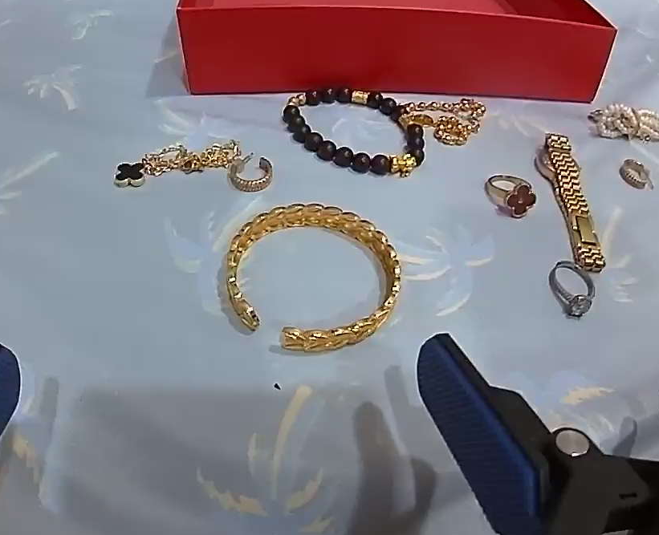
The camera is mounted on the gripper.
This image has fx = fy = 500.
1. Identify whichever of point [245, 98] and point [518, 435] lies farther from the camera.
(1) point [245, 98]
(2) point [518, 435]
(1) point [245, 98]
2. Q: distance between point [518, 435] and point [130, 282]?
(1) 22.3 centimetres
(2) 63.9 centimetres
(3) 37.8 centimetres
(4) 13.2 centimetres
(4) 13.2 centimetres
3. Depth of point [498, 344] from the viewer?
(1) 15.7 centimetres
(2) 113.8 centimetres
(3) 30.4 centimetres
(4) 58.8 centimetres
(1) 15.7 centimetres
